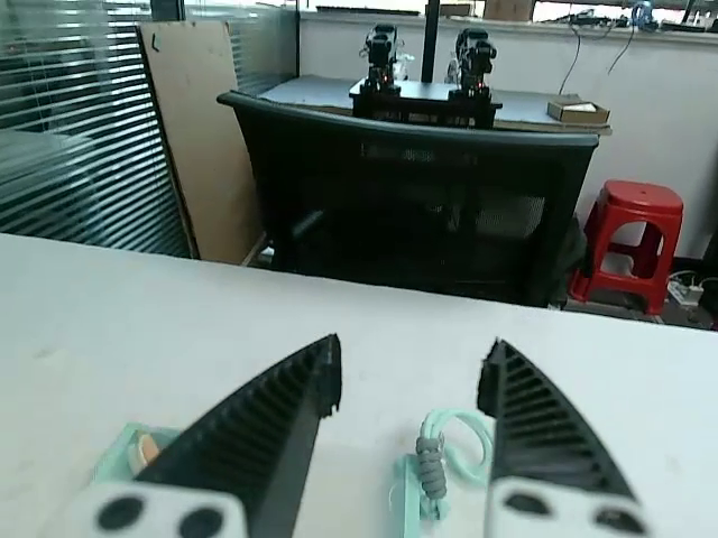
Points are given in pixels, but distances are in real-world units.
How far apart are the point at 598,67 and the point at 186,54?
1.409m

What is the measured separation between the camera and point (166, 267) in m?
0.610

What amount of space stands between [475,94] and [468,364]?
899 mm

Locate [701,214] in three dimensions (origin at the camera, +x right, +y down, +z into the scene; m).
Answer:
(1.294, -0.214, 1.980)

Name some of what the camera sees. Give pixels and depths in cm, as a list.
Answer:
- red stool [634,242]: 205.7 cm
- black chair [415,213]: 67.8 cm

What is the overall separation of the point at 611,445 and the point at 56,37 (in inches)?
41.77

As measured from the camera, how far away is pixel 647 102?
183.2 cm

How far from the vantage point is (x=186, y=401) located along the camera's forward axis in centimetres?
42.0

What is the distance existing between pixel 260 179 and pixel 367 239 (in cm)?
17.5

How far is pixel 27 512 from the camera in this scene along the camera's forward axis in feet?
1.074

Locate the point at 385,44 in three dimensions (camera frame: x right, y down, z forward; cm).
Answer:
(3.5, -51.3, 115.3)

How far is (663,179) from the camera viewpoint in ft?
6.395

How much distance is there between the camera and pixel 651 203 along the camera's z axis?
5.713ft

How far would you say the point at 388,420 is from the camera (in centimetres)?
40.9

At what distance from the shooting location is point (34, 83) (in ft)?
2.858

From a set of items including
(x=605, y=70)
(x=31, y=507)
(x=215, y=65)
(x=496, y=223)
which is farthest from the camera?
(x=605, y=70)

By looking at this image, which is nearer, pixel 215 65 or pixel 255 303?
pixel 255 303

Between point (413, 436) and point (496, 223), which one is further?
point (496, 223)
